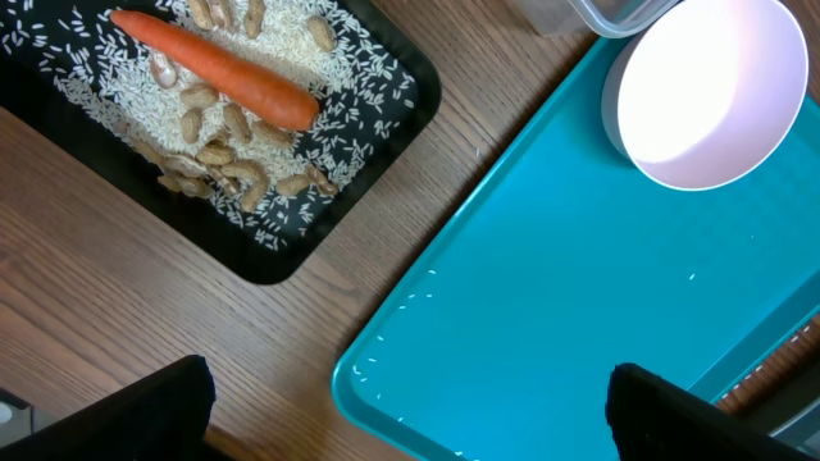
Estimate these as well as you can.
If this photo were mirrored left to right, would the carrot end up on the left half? no
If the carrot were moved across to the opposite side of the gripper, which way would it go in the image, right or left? right
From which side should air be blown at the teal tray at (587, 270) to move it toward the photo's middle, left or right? right
